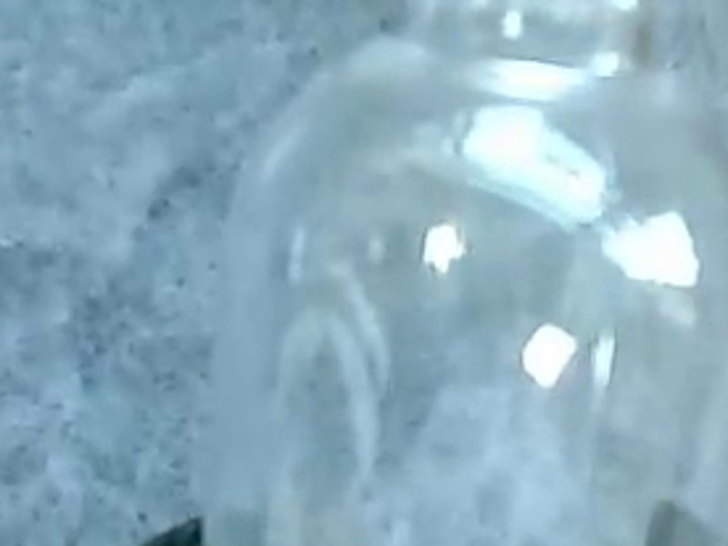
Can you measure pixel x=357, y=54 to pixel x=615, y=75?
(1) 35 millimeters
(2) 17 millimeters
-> 1
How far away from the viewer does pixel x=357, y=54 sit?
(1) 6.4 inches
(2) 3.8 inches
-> 1
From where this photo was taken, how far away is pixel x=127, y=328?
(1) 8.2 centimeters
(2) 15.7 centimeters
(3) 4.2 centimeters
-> 2
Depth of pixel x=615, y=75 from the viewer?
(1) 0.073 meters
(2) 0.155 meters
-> 2
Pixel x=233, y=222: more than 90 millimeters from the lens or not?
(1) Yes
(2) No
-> 1
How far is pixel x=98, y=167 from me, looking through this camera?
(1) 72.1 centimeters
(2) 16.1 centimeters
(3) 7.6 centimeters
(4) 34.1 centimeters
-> 2
